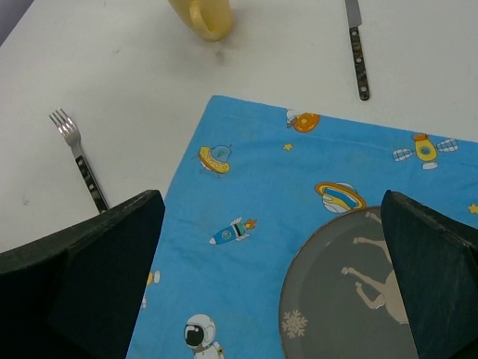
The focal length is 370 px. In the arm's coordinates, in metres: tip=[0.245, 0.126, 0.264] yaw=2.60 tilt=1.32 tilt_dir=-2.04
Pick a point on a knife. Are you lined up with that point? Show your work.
Knife: at (354, 17)
Going straight down, the gripper lands at: (333, 272)
Offset right in the image ≈ 0.051 m
Offset up in the image ≈ 0.341 m
Image right, in the arm's axes = (cos(yaw), sin(yaw)) = (cos(2.60), sin(2.60)) = (-0.857, 0.516)
Image up, in the arm's axes = (-sin(yaw), cos(yaw)) = (-0.516, -0.857)
Move = offset right · image right + offset up · image up = 0.051 · (-0.857, 0.516) + 0.341 · (-0.516, -0.857) = (-0.220, -0.266) m
Goal = tip + move = (0.245, 0.126) + (-0.220, -0.266) = (0.025, -0.140) m
Distance to move = √((-0.220)² + (-0.266)²) = 0.345 m
Lined up (within 0.02 m)? 0.345 ≥ 0.02, so no
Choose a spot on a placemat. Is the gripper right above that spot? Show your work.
Placemat: at (265, 174)
Going straight down, the gripper lands at: (333, 272)
Offset right in the image ≈ -0.075 m
Offset up in the image ≈ 0.117 m
Image right, in the arm's axes = (cos(yaw), sin(yaw)) = (cos(2.60), sin(2.60)) = (-0.857, 0.516)
Image up, in the arm's axes = (-sin(yaw), cos(yaw)) = (-0.516, -0.857)
Move = offset right · image right + offset up · image up = -0.075 · (-0.857, 0.516) + 0.117 · (-0.516, -0.857) = (0.004, -0.139) m
Goal = tip + move = (0.245, 0.126) + (0.004, -0.139) = (0.249, -0.013) m
Distance to move = √(0.004² + (-0.139)²) = 0.139 m
Lined up (within 0.02 m)? 0.139 ≥ 0.02, so no
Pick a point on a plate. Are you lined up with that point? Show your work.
Plate: at (342, 310)
Going straight down, the gripper lands at: (333, 272)
Offset right in the image ≈ 0.004 m
Offset up in the image ≈ -0.035 m
Image right, in the arm's axes = (cos(yaw), sin(yaw)) = (cos(2.60), sin(2.60)) = (-0.857, 0.516)
Image up, in the arm's axes = (-sin(yaw), cos(yaw)) = (-0.516, -0.857)
Move = offset right · image right + offset up · image up = 0.004 · (-0.857, 0.516) + (-0.035) · (-0.516, -0.857) = (0.015, 0.032) m
Goal = tip + move = (0.245, 0.126) + (0.015, 0.032) = (0.260, 0.158) m
Distance to move = √(0.015² + 0.032²) = 0.035 m
Lined up (within 0.02 m)? 0.035 ≥ 0.02, so no
